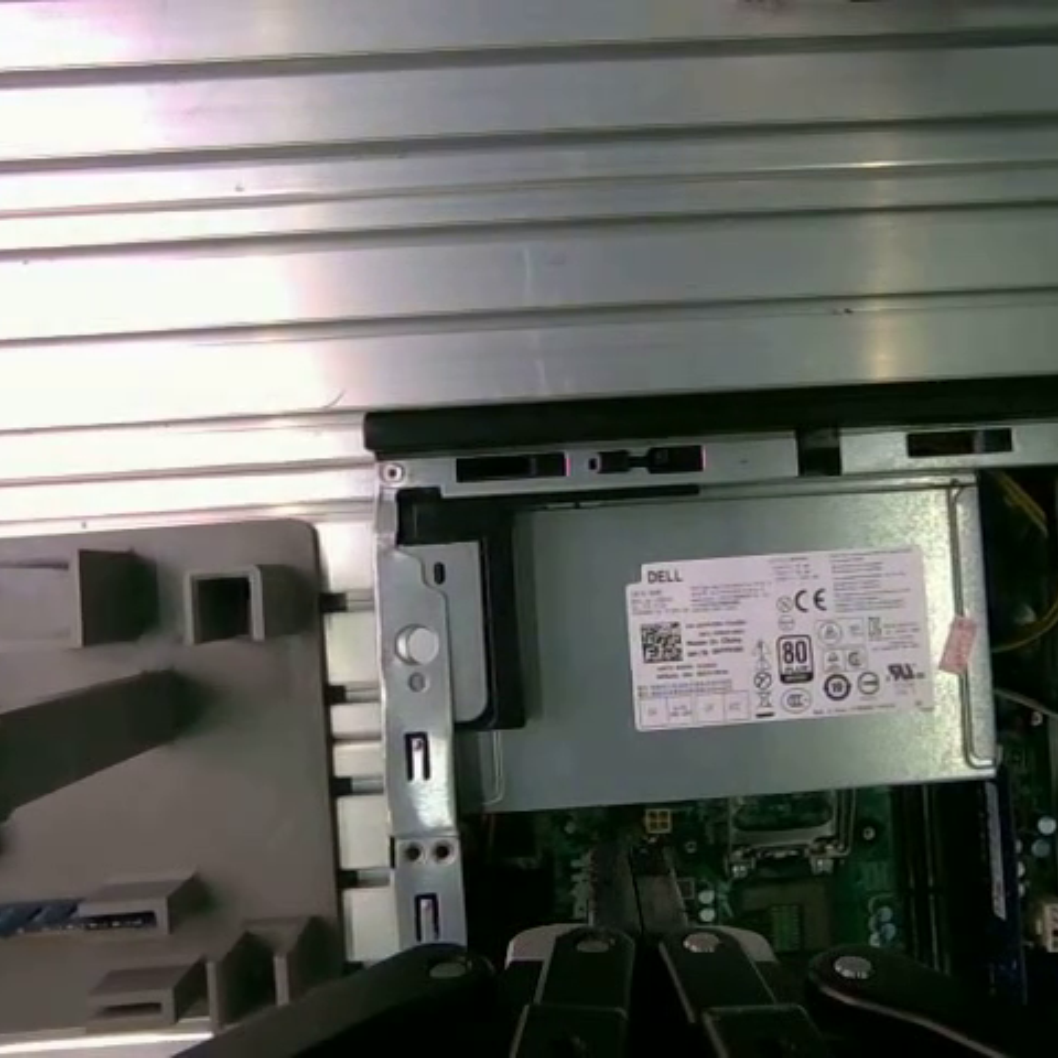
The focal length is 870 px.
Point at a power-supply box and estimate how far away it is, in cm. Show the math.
Pixel: (735, 640)
Edge pixels: (519, 655), (966, 626)
Size in pixels = √((966 - 519)² + (655 - 626)²) = 448 px
Physical size ≈ 11.5 cm
Depth = focal length × physical size / size in pixels = 870 × 11.5 / 448 = 22.3 cm
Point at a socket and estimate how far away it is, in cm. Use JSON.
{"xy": [779, 827], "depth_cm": 35.9}
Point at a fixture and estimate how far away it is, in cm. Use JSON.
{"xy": [98, 752], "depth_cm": 30.9}
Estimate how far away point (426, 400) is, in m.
0.38
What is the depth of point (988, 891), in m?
0.35
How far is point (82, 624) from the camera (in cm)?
33.2
